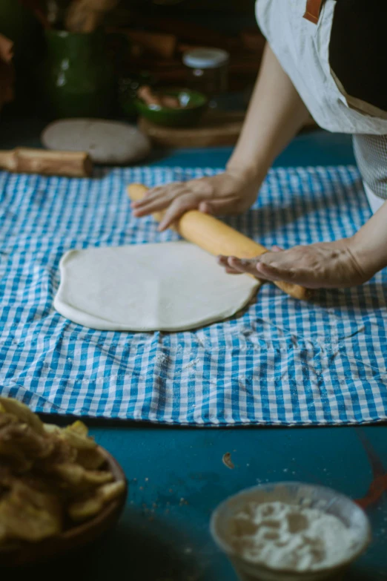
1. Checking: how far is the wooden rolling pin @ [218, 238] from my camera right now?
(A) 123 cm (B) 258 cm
A
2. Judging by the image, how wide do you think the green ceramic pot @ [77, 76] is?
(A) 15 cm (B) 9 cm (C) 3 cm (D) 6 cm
A
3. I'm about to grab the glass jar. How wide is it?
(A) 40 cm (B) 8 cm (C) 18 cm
B
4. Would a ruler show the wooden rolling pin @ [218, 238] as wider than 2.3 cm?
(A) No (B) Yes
B
